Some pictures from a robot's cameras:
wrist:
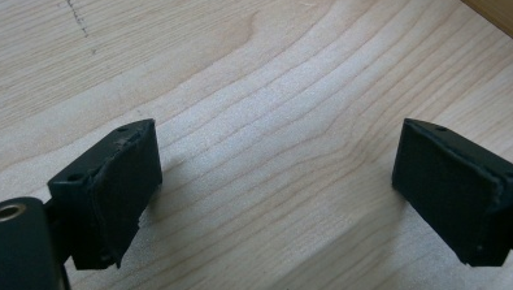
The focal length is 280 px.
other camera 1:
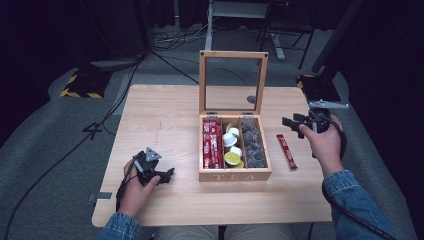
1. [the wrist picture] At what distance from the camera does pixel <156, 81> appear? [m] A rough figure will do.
0.12 meters
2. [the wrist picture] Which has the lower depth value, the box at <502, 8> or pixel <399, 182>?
pixel <399, 182>
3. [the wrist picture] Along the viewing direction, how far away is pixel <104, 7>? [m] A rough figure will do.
0.13 meters
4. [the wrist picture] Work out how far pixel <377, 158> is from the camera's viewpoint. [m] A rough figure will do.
0.10 meters
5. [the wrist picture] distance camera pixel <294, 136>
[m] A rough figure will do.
0.11 meters
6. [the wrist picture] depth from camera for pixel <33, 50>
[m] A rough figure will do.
0.12 meters
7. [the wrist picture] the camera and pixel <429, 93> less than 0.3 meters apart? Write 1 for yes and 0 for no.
1
